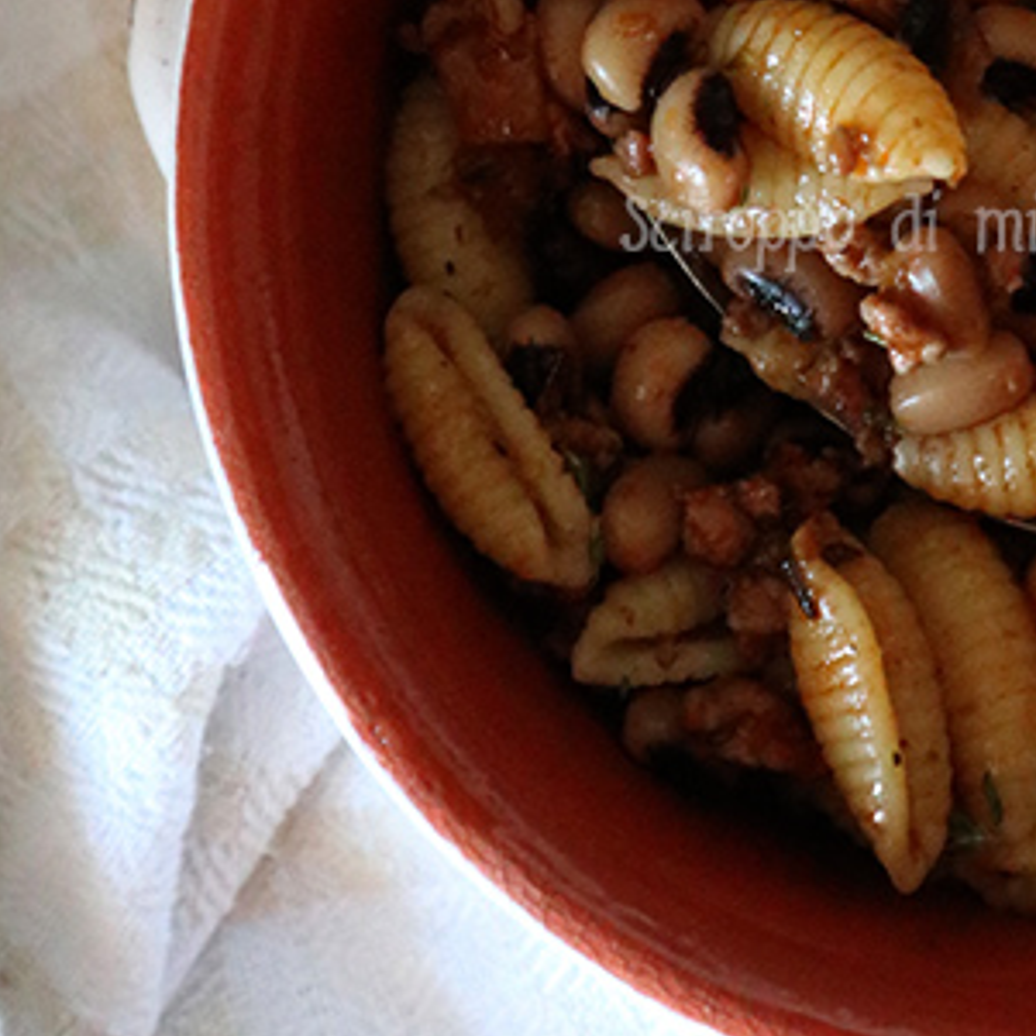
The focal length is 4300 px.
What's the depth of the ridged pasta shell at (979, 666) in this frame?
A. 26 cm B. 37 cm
B
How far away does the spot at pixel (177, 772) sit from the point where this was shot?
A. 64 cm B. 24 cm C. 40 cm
C
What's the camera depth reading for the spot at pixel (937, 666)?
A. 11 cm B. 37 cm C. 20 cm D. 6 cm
B
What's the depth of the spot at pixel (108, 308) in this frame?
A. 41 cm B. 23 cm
A
